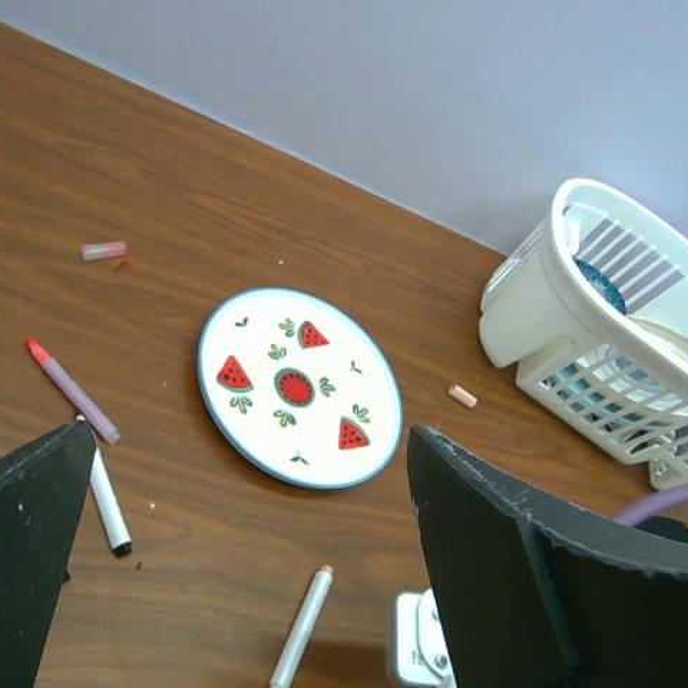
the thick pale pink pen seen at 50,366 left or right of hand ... Left
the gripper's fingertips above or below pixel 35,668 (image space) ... Above
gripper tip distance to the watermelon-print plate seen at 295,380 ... 0.37 m
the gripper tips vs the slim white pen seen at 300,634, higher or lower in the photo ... Higher
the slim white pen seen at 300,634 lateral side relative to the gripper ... Right
